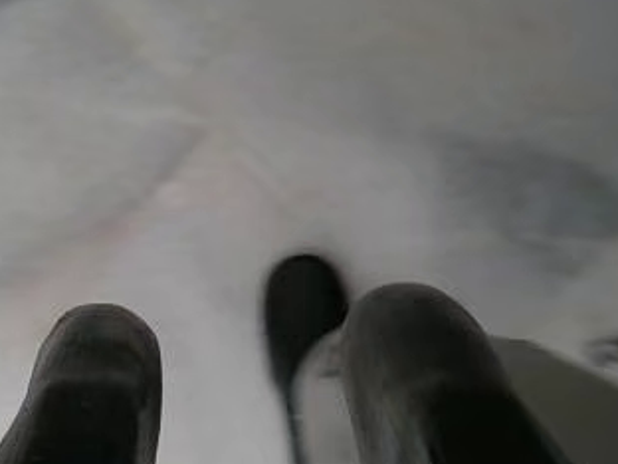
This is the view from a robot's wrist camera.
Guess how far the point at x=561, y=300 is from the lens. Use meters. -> Somewhere near 0.65 meters.
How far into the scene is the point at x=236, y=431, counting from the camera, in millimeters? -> 641 millimeters or so.
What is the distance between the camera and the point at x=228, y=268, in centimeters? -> Estimated at 64 centimeters.
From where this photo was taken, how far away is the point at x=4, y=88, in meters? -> I'd say 0.63 meters.
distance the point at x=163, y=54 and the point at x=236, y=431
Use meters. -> My estimate is 0.30 meters.
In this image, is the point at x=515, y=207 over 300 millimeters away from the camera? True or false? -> True.
